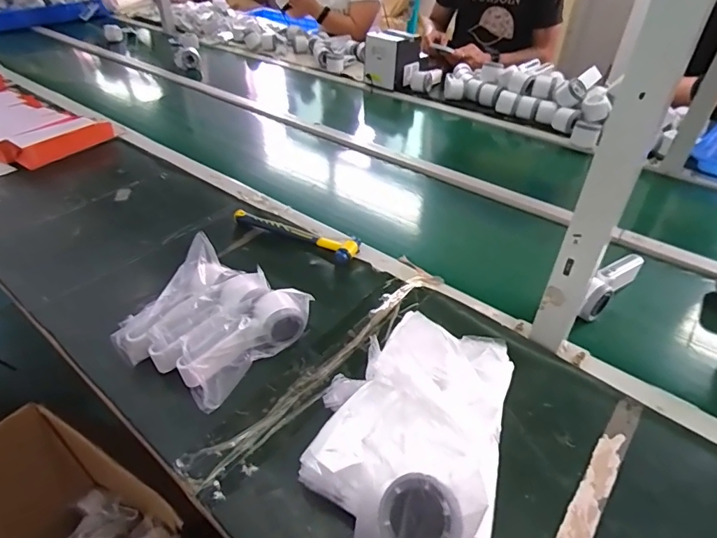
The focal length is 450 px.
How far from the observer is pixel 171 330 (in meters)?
0.558

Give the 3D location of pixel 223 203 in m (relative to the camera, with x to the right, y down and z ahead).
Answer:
(-0.266, -0.128, 0.885)

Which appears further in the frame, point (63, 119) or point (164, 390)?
point (63, 119)

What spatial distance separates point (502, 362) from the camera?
52.8 cm

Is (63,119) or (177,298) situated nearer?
(177,298)

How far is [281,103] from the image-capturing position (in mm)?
2032

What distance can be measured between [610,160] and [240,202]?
657 millimetres

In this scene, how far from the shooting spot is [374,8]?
1805 mm

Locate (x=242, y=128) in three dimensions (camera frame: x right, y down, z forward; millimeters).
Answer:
(-388, -467, 1503)

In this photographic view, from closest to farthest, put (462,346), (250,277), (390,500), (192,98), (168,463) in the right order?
(390,500)
(168,463)
(462,346)
(250,277)
(192,98)

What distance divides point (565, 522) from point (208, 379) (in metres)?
0.415

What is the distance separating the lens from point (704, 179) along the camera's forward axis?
97.6 cm

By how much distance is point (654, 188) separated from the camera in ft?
3.471

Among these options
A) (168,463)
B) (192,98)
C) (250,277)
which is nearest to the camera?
(168,463)

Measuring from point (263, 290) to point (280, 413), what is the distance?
168 millimetres

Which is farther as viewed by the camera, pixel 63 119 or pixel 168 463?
pixel 63 119

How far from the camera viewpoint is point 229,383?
0.548 meters

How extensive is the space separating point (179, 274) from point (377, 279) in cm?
29.0

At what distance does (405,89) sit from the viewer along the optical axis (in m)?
1.408

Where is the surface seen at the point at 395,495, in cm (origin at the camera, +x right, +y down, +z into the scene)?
(2.7, 16.2, 32.3)

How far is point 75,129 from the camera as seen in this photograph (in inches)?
40.14

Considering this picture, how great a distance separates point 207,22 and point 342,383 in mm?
1807

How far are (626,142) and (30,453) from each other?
1.285m
